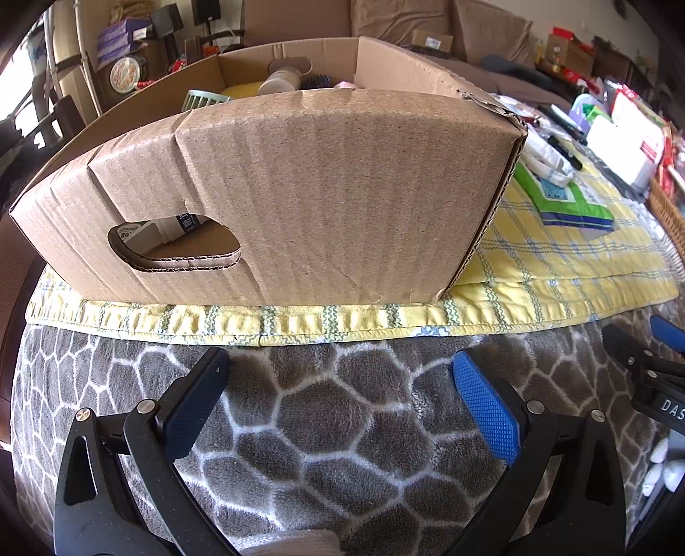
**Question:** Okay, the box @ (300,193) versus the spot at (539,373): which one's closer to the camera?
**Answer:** The box @ (300,193) sits closer.

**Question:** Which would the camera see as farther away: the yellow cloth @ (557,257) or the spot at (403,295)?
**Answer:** The yellow cloth @ (557,257) is farther.

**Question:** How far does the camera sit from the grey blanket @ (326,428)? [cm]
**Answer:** About 9.2 centimeters.

